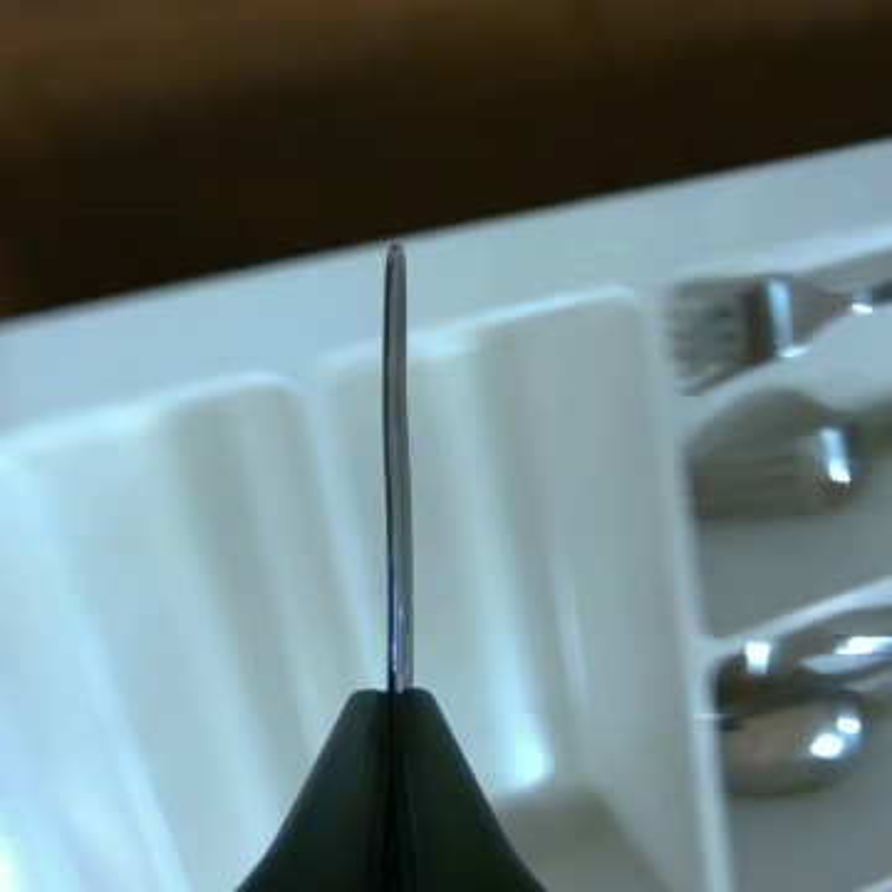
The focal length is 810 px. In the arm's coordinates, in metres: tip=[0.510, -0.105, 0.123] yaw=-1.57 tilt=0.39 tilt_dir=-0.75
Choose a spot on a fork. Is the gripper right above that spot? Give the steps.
Fork: at (739, 330)
Spot straight below the gripper: (267, 488)
Error right in the image ≈ 0.144 m
Error up in the image ≈ 0.042 m
Image right, in the arm's axes = (cos(yaw), sin(yaw)) = (cos(-1.57), sin(-1.57)) = (0.001, -1.000)
Image up, in the arm's axes = (-sin(yaw), cos(yaw)) = (1.000, 0.001)
Move = error right × image right + error up × image up = 0.144 × (0.001, -1.000) + 0.042 × (1.000, 0.001) = (0.042, -0.144) m
Goal = tip + move = (0.510, -0.105) + (0.042, -0.144) = (0.552, -0.249) m
Distance to move = √(0.042² + (-0.144)²) = 0.150 m
Lined up (within 0.02 m)? 0.150 ≥ 0.02, so no
